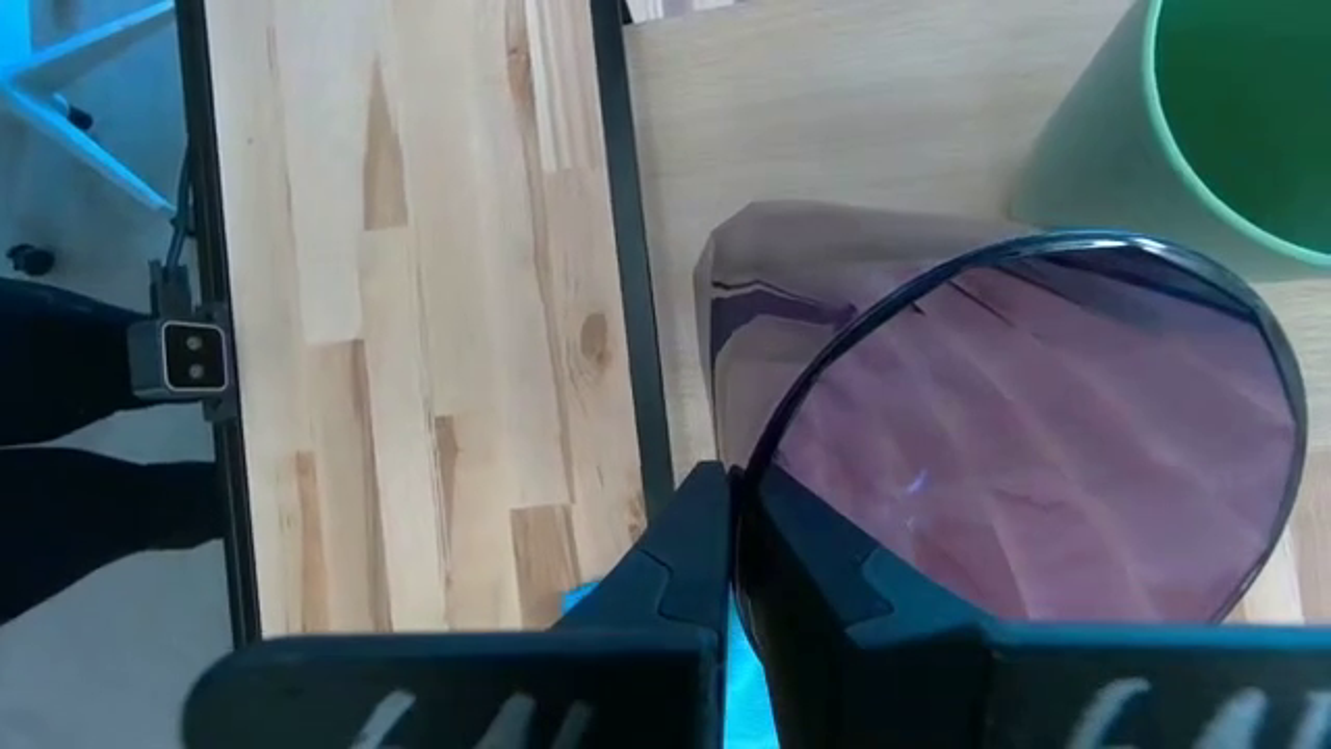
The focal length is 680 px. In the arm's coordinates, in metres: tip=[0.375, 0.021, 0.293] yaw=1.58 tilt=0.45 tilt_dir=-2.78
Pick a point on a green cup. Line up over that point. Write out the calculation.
Green cup: at (1180, 175)
Going straight down, the gripper lands at: (780, 439)
Error right in the image ≈ 0.084 m
Error up in the image ≈ 0.060 m
Image right, in the arm's axes = (cos(yaw), sin(yaw)) = (cos(1.58), sin(1.58)) = (-0.009, 1.000)
Image up, in the arm's axes = (-sin(yaw), cos(yaw)) = (-1.000, -0.009)
Move = error right × image right + error up × image up = 0.084 × (-0.009, 1.000) + 0.060 × (-1.000, -0.009) = (-0.061, 0.083) m
Target = tip + move = (0.375, 0.021) + (-0.061, 0.083) = (0.314, 0.104) m
Length of the move = √((-0.061)² + 0.083²) = 0.103 m
Lined up already (within 0.02 m)? 0.103 ≥ 0.02, so no
